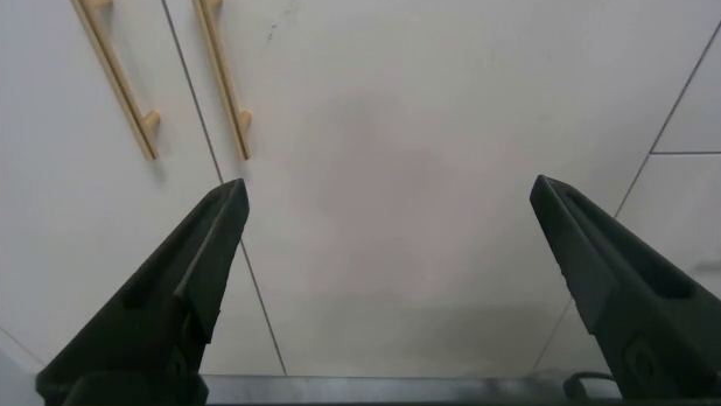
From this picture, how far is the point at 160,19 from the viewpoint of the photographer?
26.1cm

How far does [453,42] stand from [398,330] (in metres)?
0.404

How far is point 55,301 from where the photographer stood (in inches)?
19.47

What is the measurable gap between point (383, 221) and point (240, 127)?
167 mm

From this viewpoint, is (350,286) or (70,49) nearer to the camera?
(70,49)

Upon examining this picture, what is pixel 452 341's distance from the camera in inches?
22.07

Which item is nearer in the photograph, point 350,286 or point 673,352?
point 673,352

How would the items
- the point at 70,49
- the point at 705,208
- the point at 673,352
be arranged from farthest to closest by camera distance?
the point at 705,208 > the point at 70,49 > the point at 673,352

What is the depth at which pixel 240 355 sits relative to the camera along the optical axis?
23.38 inches

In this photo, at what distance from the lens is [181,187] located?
363mm

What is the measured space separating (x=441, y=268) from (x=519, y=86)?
0.746 feet

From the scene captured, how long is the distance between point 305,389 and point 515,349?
1.318ft

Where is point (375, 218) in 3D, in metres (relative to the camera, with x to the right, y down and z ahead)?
(0.015, 0.016, 0.388)

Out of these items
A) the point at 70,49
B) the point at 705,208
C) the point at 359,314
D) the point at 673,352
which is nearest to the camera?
the point at 673,352

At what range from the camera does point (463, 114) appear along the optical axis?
12.12 inches

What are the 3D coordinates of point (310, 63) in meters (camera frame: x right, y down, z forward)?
(-0.037, -0.104, 0.281)

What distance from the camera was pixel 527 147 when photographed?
32.8 centimetres

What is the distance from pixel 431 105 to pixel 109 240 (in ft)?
1.224

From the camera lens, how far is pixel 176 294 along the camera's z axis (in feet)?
0.263

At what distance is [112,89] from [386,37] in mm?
218

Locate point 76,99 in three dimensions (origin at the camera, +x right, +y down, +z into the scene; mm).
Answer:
(-229, -83, 303)

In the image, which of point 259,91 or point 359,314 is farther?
point 359,314

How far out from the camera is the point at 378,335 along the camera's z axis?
21.71 inches
